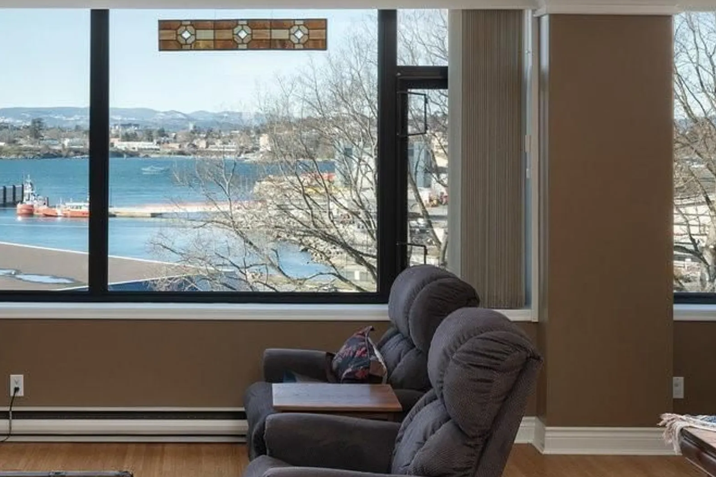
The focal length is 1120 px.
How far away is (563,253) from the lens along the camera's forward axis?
233 inches

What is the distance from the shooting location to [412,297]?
16.2 ft

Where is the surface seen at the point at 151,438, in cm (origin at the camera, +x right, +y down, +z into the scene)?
(-111, 107, 594)

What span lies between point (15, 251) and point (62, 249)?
0.88 ft

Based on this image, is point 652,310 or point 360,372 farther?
point 652,310

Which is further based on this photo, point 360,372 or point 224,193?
point 224,193

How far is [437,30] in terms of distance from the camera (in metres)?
6.26

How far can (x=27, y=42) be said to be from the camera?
6.13m

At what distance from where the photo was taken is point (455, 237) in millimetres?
6184

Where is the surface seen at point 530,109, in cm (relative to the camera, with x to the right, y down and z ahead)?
(91, -69, 610)

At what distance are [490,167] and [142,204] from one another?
1931mm

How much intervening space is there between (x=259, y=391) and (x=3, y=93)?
2.38 m

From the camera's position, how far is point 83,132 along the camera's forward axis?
6.17 meters

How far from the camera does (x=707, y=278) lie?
21.2 ft

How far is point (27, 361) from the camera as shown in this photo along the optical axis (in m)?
5.88

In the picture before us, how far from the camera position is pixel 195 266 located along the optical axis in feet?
20.4

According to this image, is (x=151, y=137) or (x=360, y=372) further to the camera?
(x=151, y=137)

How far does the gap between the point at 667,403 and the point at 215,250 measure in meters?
2.55

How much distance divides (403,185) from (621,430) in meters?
1.73

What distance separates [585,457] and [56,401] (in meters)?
2.80

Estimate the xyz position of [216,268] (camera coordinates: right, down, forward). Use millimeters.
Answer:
(-801, 170, 6235)
